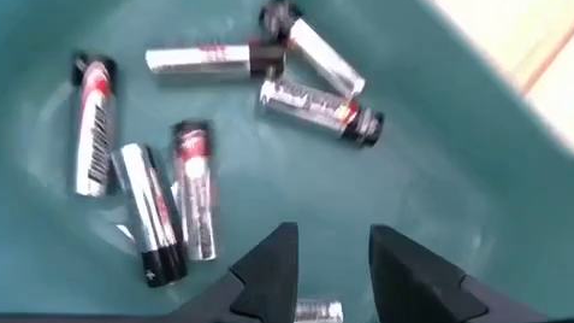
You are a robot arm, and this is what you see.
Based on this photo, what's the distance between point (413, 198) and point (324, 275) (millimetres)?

48

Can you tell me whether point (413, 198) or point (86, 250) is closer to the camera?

point (86, 250)

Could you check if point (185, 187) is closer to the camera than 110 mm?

No

